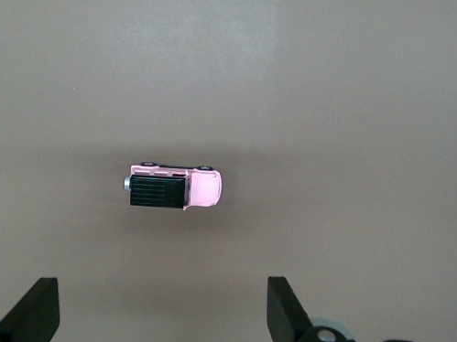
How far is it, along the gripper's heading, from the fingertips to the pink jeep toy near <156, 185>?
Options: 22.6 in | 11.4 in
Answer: 11.4 in
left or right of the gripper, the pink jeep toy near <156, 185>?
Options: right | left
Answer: left
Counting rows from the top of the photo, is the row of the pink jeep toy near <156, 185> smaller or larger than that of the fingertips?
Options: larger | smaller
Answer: smaller
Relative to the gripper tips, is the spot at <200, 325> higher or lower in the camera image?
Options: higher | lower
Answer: lower
